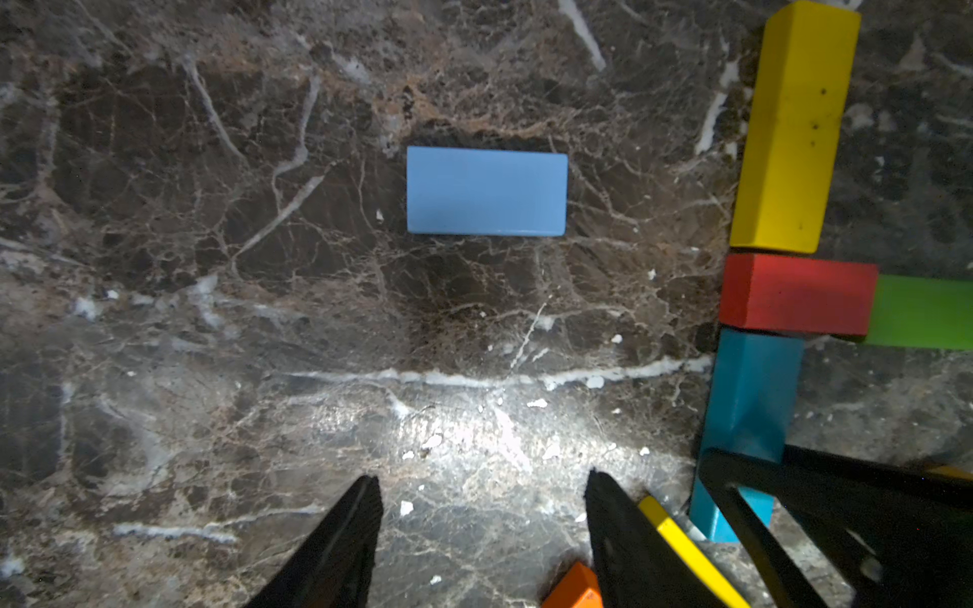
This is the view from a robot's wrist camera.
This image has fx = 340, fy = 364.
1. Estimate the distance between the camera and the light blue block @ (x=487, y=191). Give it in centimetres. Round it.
~13 centimeters
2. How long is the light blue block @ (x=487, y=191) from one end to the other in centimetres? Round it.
~6 centimeters
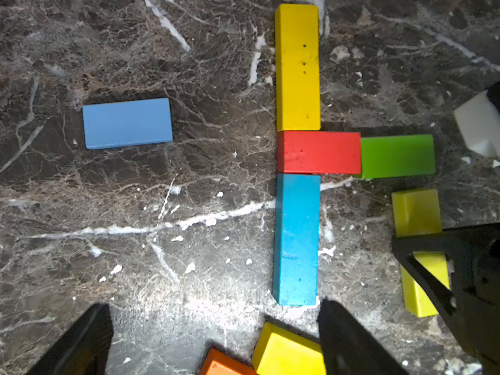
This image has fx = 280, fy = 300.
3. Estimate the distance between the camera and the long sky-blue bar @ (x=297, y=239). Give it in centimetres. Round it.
~21 centimeters
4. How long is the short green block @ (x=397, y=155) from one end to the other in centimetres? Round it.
~6 centimeters
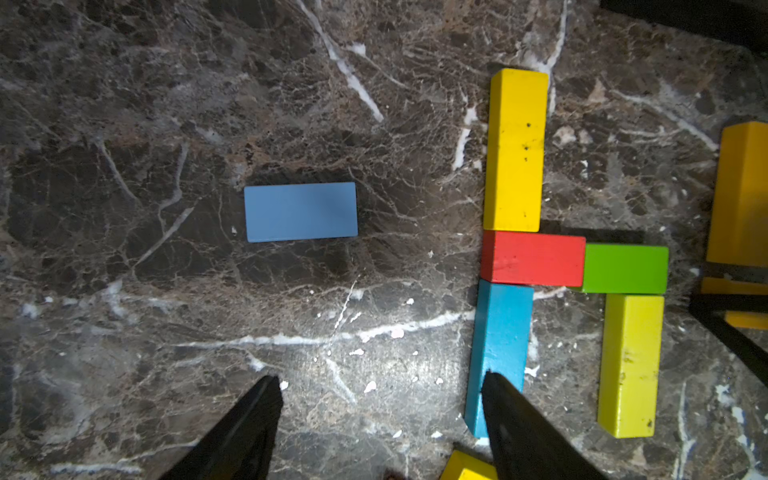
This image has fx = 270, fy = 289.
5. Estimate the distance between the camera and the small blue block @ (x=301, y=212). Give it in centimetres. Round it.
~15 centimeters
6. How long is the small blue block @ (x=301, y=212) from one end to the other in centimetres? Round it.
~6 centimeters
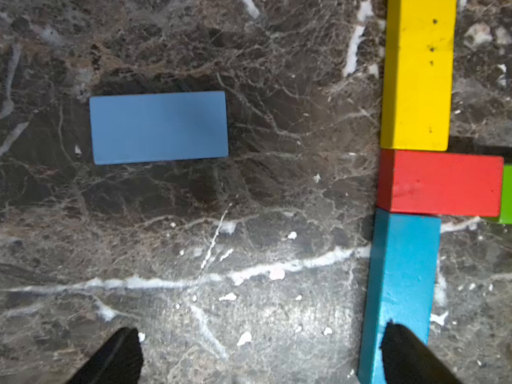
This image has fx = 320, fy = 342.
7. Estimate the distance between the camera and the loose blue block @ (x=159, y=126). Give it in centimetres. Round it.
~15 centimeters
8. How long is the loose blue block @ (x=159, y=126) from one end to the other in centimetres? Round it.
~6 centimeters
